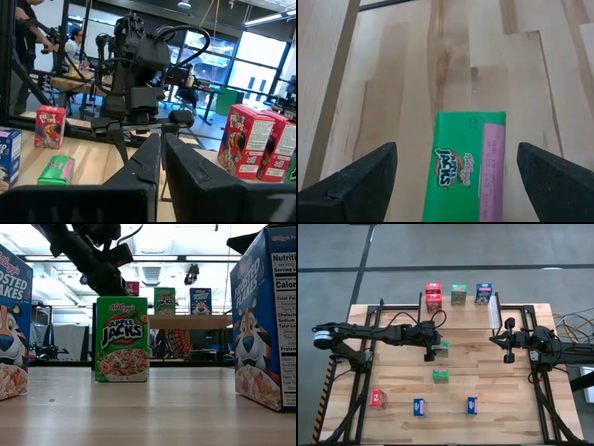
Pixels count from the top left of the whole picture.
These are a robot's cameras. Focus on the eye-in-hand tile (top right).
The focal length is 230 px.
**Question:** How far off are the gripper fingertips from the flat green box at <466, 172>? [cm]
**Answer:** 1.6

